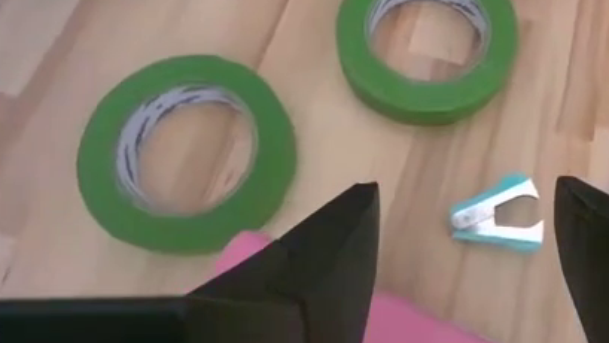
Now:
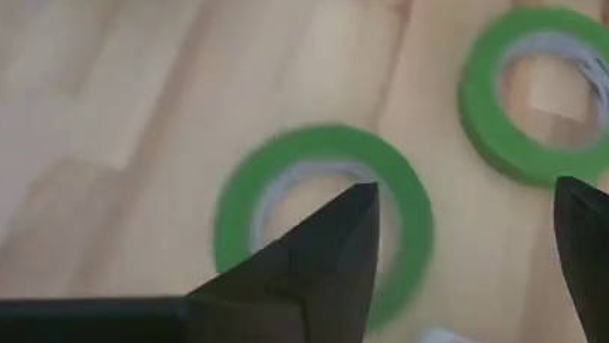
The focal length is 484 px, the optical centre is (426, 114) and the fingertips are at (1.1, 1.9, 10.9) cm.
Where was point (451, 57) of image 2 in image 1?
[335, 2]
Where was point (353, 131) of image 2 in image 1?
[223, 62]
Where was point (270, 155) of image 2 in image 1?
[140, 82]
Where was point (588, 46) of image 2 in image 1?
out of view
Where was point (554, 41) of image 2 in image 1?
out of view
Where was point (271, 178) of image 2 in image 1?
[141, 103]
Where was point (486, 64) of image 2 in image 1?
[360, 5]
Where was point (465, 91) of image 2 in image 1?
[340, 32]
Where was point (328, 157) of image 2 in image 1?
[198, 86]
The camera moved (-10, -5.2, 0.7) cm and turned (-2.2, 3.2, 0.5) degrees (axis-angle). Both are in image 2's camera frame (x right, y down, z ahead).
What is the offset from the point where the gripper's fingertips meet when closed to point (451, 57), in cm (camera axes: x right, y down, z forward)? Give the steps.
Same point in image 1: (335, 2)
Lens distortion: small
Without the rotation = (335, 2) rotated by (2.2, -3.2, -0.5) degrees = (305, -18)
Disparity in x = 305 - 451 = -146 px
Pixels from centre = 305 - 426 = -121 px
Depth = (focal length * move right - pixels from centre * move ahead) / disparity = (484 * (-10) - (-121) * 0.7) / (-146) = (-4840 - (-84.7)) / (-146) = -4755.3 / (-146) = 32.6 cm
Right of the camera = (x - centre x) * depth / focal length = (451 - 426) * 32.6 / 484 = 1.7 cm
Down from the camera = (y - centre y) * depth / focal length = (57 - 114) * 32.6 / 484 = -3.8 cm
Offset = (right, down, depth) - fingertips = (1.7, -3.8, 32.6) - (1.1, 1.9, 10.9) = (0.6, -5.7, 21.7) cm
Is that point where the fingertips would close? no
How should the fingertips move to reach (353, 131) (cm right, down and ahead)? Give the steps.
Same point in image 1: (223, 62)
Lens distortion: small
Without the rotation = (223, 62) rotated by (2.2, -3.2, -0.5) degrees = (189, 43)
Disparity in x = 189 - 353 = -164 px
Pixels from centre = 189 - 426 = -237 px
Depth = (focal length * move right - pixels from centre * move ahead) / disparity = (484 * (-10) - (-237) * 0.7) / (-164) = (-4840 - (-165.9)) / (-164) = -4674.1 / (-164) = 28.5 cm
Right of the camera = (x - centre x) * depth / focal length = (353 - 426) * 28.5 / 484 = -4.3 cm
Down from the camera = (y - centre y) * depth / focal length = (131 - 114) * 28.5 / 484 = 1.0 cm
Offset = (right, down, depth) - fingertips = (-4.3, 1.0, 28.5) - (1.1, 1.9, 10.9) = (-5.4, -0.9, 17.6) cm
Is that point where the fingertips would close? no
